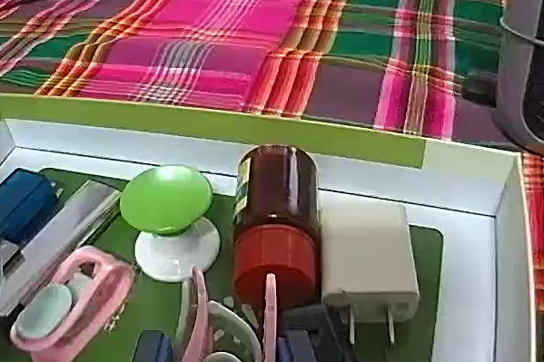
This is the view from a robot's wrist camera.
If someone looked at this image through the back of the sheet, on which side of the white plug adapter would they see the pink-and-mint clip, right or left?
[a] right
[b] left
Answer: a
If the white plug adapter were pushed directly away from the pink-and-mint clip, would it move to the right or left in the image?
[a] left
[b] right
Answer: b
